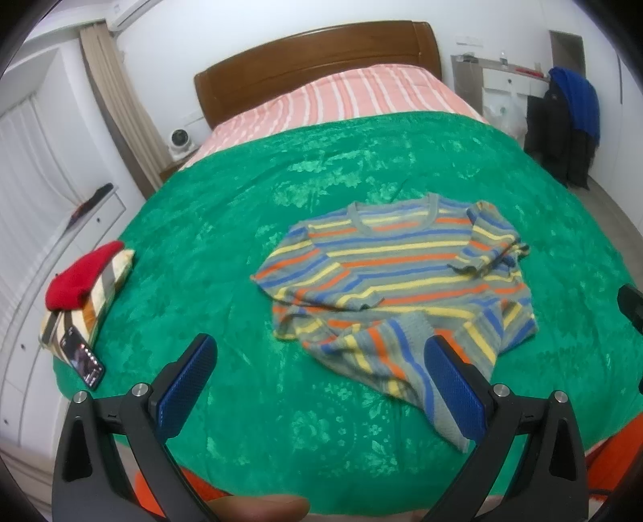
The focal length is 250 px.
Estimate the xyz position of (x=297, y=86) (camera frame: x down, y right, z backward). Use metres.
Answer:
(-1.244, -0.165, -1.379)

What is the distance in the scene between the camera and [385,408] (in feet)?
0.748

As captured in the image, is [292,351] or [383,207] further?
[383,207]

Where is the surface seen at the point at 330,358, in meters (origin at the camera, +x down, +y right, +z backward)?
(0.098, 0.010, -0.262)

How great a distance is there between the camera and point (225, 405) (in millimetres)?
264

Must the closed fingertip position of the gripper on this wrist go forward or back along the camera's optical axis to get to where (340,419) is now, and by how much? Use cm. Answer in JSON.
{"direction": "forward", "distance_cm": 10.0}

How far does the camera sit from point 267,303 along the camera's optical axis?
362 millimetres

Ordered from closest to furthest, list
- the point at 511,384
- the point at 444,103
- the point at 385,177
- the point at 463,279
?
the point at 511,384 < the point at 463,279 < the point at 385,177 < the point at 444,103

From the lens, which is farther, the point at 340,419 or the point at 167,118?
the point at 167,118

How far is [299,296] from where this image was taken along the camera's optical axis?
0.336 m

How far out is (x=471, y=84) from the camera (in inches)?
43.39

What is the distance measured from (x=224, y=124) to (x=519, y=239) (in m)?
1.841

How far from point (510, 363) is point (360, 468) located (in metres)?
0.205

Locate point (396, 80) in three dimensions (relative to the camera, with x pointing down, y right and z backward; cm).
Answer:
(-110.0, 43.6, -110.6)

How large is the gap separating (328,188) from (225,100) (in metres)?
1.564

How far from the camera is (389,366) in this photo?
0.235 m

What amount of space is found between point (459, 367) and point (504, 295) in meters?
0.257

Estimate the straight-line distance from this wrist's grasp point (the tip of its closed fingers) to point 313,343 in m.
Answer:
0.165

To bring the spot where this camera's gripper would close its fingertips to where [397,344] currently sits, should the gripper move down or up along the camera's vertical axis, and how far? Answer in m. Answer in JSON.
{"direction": "down", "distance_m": 0.045}

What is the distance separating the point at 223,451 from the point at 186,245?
464 millimetres

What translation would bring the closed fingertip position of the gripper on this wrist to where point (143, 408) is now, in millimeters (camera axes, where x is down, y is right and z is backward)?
(12, -59, 72)

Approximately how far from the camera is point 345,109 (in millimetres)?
1118

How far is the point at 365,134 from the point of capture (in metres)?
0.762

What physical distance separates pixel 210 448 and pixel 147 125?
2327 mm

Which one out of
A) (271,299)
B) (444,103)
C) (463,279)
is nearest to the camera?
(463,279)

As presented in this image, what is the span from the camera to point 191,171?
1.002m
